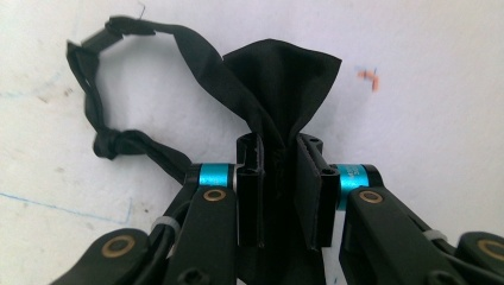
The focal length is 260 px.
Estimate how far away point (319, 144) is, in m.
0.09
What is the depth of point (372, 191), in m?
0.07
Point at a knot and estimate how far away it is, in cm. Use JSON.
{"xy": [104, 146], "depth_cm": 12.8}
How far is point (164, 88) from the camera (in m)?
0.13
